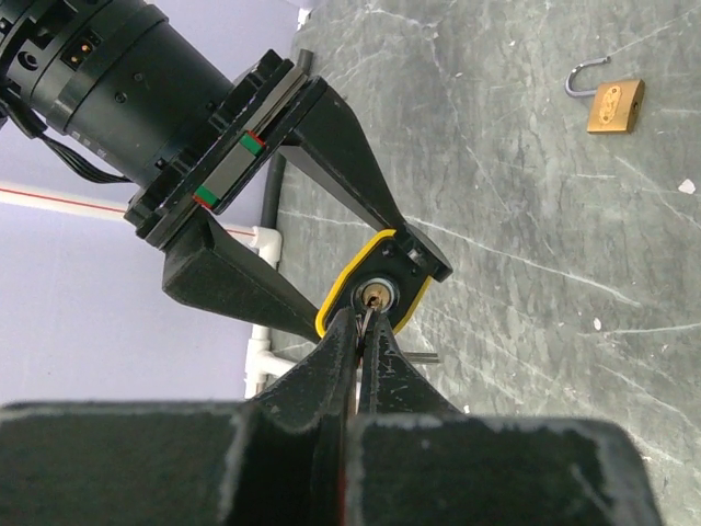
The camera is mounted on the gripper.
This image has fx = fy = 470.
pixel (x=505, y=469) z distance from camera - 3.1cm
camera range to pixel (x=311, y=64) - 78.2cm
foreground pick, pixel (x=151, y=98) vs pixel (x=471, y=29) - pixel (x=151, y=98)
